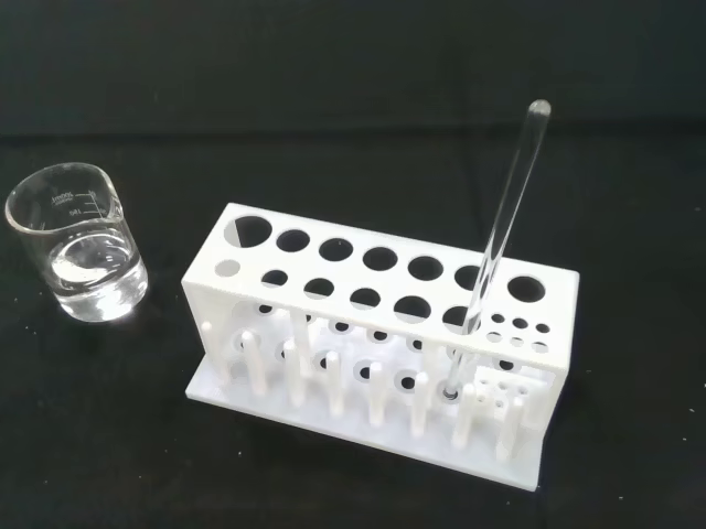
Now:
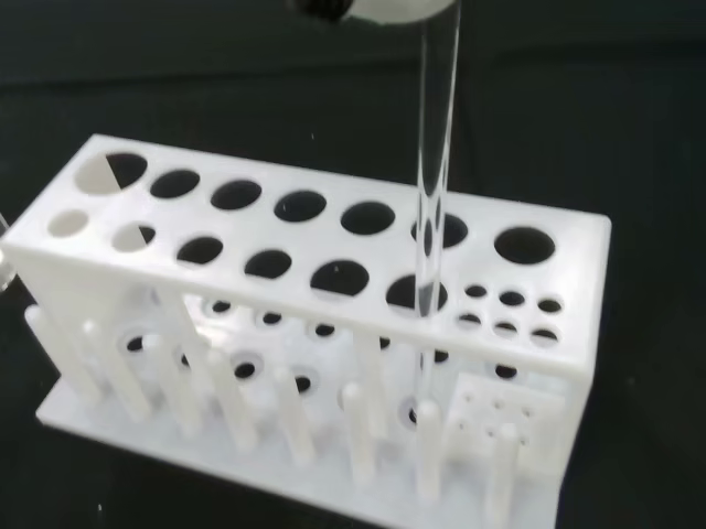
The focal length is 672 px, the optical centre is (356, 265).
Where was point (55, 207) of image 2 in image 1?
[217, 257]
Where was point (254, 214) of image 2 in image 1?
[350, 263]
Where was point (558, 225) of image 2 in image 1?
[546, 276]
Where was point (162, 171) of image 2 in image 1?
[282, 231]
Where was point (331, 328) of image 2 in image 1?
[384, 333]
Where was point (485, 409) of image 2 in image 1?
[495, 389]
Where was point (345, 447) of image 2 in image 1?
[403, 414]
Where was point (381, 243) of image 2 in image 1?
[435, 285]
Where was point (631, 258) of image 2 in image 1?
[588, 284]
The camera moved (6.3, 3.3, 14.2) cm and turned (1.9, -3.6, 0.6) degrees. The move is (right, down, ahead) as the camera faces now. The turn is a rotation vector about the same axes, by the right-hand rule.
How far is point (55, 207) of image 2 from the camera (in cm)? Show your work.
Match in image 1: (217, 257)
Lens distortion: small
Without the rotation = (217, 257) rotated by (-1.9, 3.6, -0.6) degrees = (261, 280)
Shift in x = 261 − 55 = 206 px
Pixels from centre = 261 − 356 = -95 px
Depth = (focal length × move right − pixels from centre × move ahead) / shift = (672 × 6.3 − (-95) × 14.2) / 206 = (4233.6 − (-1349)) / 206 = 5582.6 / 206 = 27.1 cm
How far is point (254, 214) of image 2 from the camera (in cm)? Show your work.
Match in image 1: (350, 263)
Lens distortion: small
Without the rotation = (350, 263) rotated by (-1.9, 3.6, -0.6) degrees = (392, 285)
Shift in x = 392 − 254 = 138 px
Pixels from centre = 392 − 356 = 36 px
Depth = (focal length × move right − pixels from centre × move ahead) / shift = (672 × 6.3 − 36 × 14.2) / 138 = (4233.6 − 511.2) / 138 = 3722.4 / 138 = 27.0 cm
